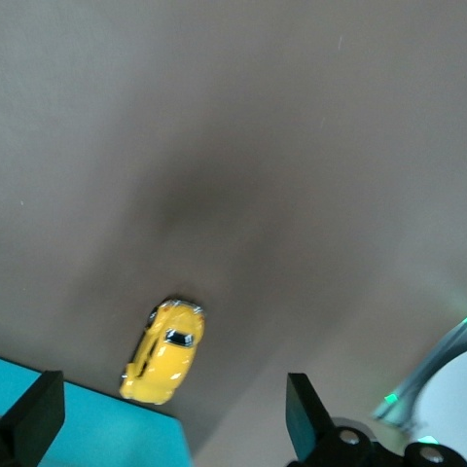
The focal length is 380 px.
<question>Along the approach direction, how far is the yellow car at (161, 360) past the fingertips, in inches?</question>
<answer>5.7in.</answer>
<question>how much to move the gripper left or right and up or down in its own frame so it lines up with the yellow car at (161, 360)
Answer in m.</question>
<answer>Left by 0.022m and down by 0.053m.</answer>
